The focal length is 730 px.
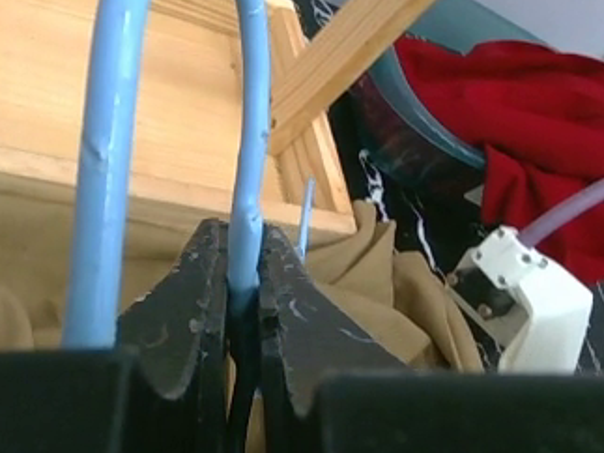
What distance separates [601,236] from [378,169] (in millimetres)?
185

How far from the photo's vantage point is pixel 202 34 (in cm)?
58.7

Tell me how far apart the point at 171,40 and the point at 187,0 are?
36mm

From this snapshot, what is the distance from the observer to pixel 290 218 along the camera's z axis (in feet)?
1.515

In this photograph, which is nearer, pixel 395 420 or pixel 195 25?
pixel 395 420

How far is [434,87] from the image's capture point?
24.02 inches

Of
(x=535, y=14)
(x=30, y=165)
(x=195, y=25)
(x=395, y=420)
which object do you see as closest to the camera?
(x=395, y=420)

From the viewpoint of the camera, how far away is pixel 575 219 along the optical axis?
56.9cm

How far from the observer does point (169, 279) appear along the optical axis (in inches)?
4.33

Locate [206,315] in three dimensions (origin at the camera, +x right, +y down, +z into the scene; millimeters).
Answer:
(-13, 11, 97)

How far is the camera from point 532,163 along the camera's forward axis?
58.4cm

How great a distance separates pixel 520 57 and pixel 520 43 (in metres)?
0.070

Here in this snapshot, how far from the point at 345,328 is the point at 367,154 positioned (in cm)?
55.4

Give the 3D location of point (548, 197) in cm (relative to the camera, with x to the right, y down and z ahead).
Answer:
(18.9, -2.3, 57.1)

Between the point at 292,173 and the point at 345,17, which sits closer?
the point at 345,17

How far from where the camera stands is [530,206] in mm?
574

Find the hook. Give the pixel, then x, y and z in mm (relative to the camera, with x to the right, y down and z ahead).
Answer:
(109, 107), at (-17, -10, 62)

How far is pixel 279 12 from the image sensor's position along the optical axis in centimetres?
59.2
